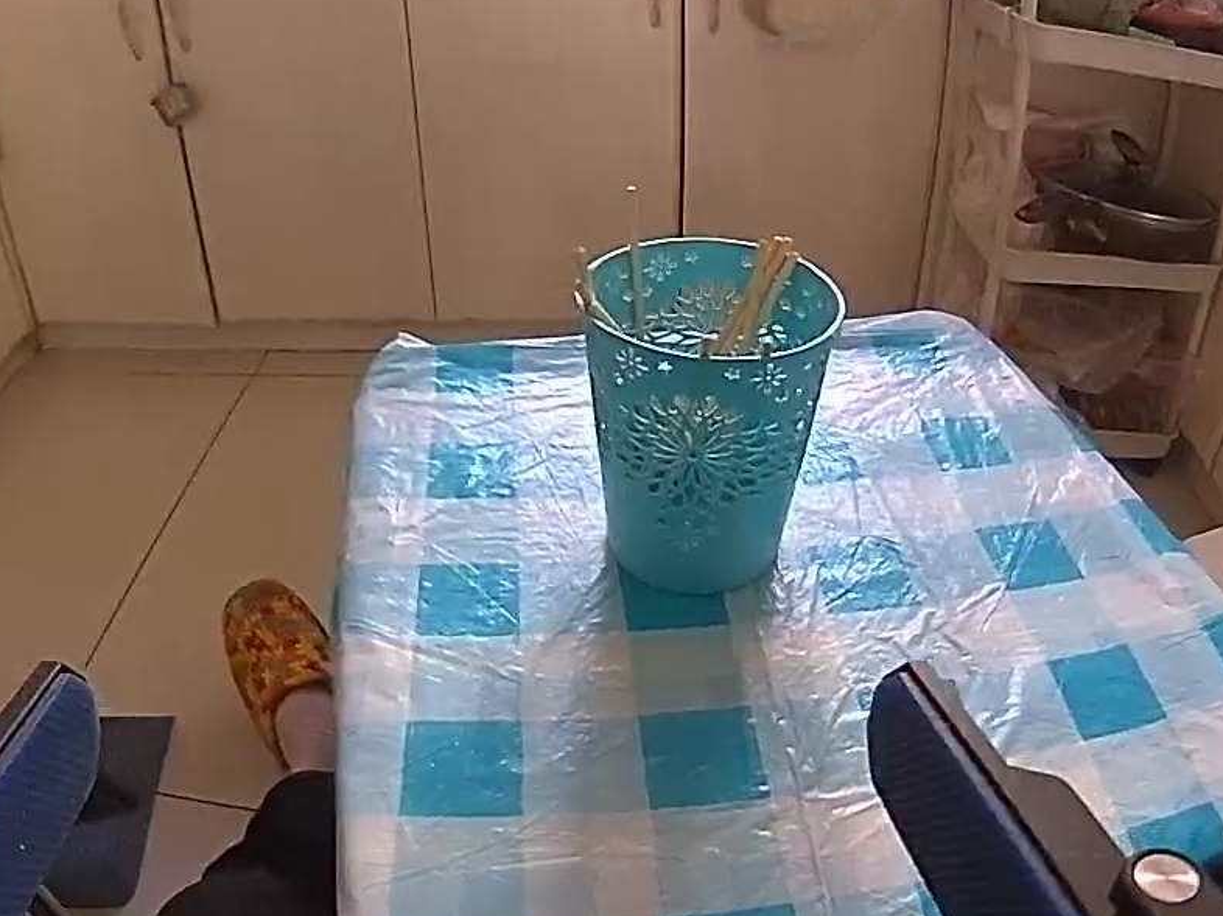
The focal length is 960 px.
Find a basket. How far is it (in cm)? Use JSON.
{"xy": [711, 425], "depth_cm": 43.4}
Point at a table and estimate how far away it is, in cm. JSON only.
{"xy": [735, 887], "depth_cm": 35.3}
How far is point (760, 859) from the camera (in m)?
0.363
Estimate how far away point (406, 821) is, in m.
0.396
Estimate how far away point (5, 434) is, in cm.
144.0
